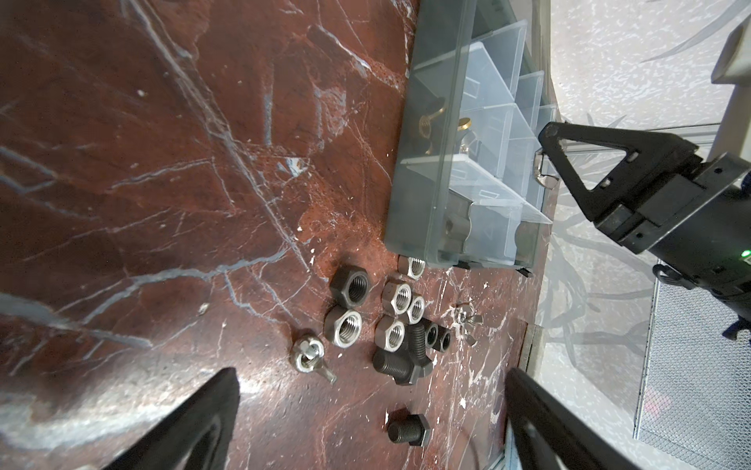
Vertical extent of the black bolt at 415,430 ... 2.4 centimetres.
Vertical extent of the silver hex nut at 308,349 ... 2.0 centimetres.
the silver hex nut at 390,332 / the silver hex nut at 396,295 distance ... 2.8 centimetres.
